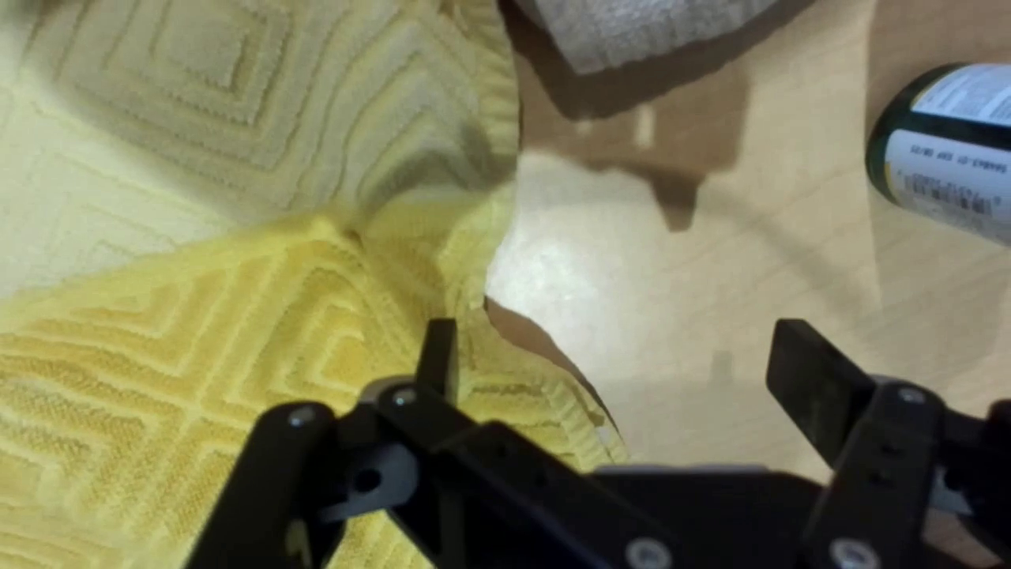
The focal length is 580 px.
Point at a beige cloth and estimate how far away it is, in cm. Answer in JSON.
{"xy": [644, 24], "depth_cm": 15.0}
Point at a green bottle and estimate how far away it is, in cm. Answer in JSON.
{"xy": [956, 154], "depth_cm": 16.6}
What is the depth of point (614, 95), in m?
0.184
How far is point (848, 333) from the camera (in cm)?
23.1
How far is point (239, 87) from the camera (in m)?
0.160
